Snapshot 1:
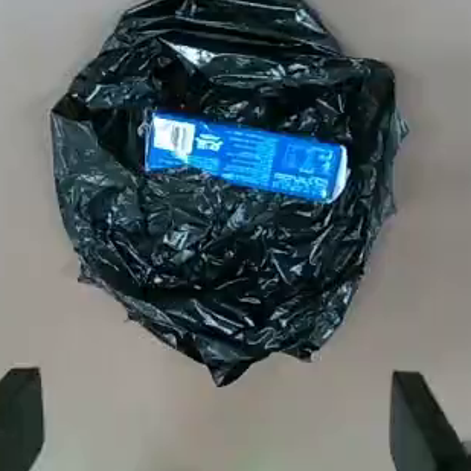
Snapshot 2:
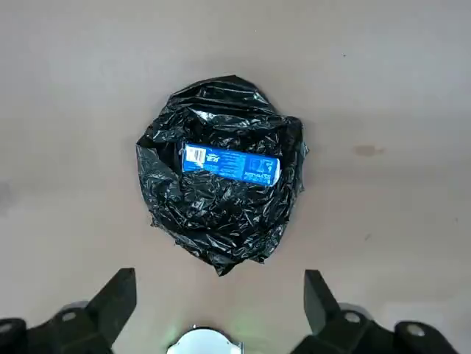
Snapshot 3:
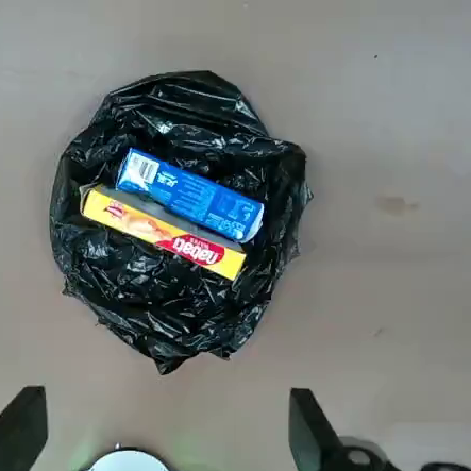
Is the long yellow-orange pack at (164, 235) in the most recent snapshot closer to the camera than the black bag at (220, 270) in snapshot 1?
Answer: Yes
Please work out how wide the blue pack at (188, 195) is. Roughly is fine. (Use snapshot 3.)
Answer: Approximately 2 in
